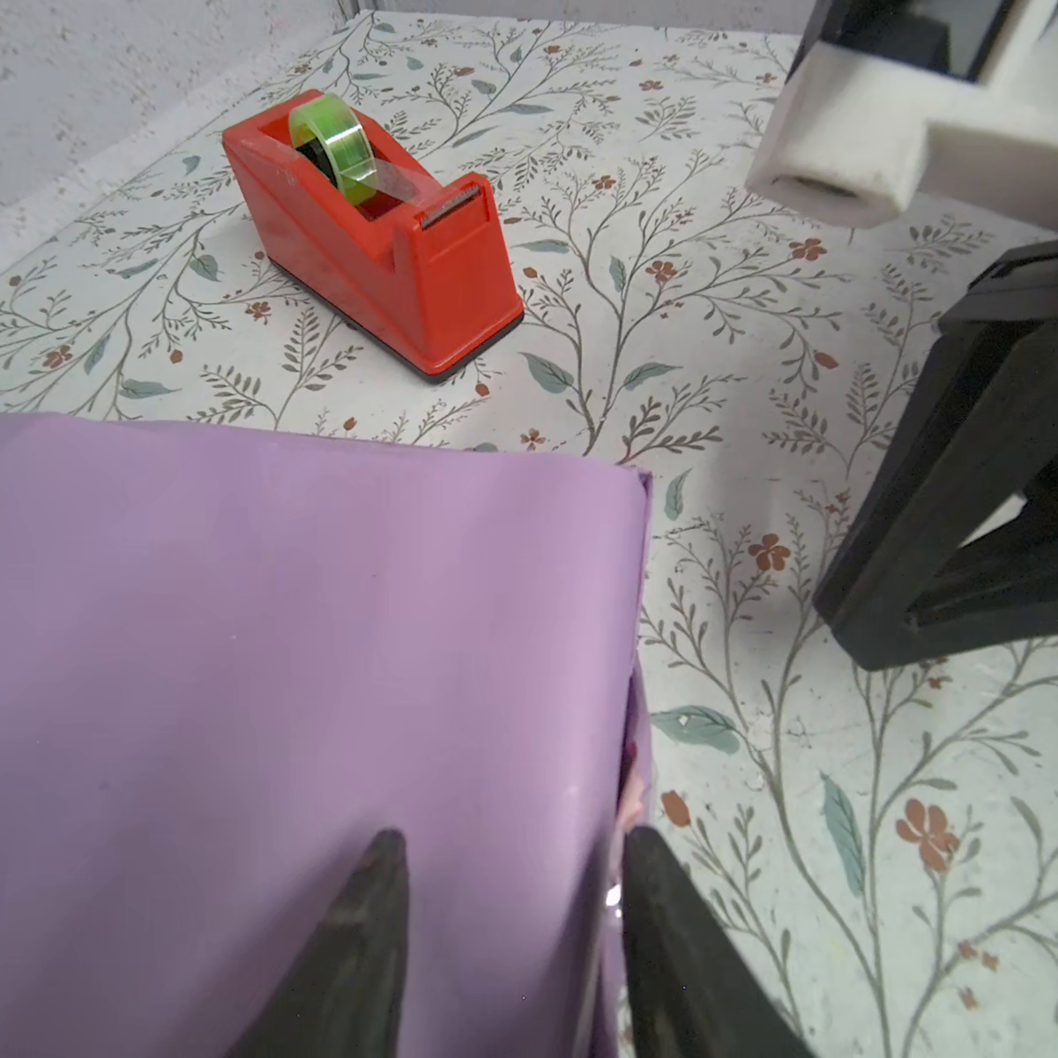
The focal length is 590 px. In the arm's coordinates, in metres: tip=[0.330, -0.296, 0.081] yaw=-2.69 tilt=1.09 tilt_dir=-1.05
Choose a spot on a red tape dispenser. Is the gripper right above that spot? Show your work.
Red tape dispenser: at (392, 244)
Spot straight below the gripper: (517, 865)
Gap right in the image ≈ -0.052 m
Gap up in the image ≈ 0.213 m
Image right, in the arm's axes = (cos(yaw), sin(yaw)) = (cos(-2.69), sin(-2.69)) = (-0.900, -0.436)
Image up, in the arm's axes = (-sin(yaw), cos(yaw)) = (0.436, -0.900)
Move = gap right × image right + gap up × image up = -0.052 × (-0.900, -0.436) + 0.213 × (0.436, -0.900) = (0.140, -0.169) m
Target = tip + move = (0.330, -0.296) + (0.140, -0.169) = (0.470, -0.465) m
Length of the move = √(0.140² + (-0.169)²) = 0.219 m
Lined up (within 0.02 m)? 0.219 ≥ 0.02, so no
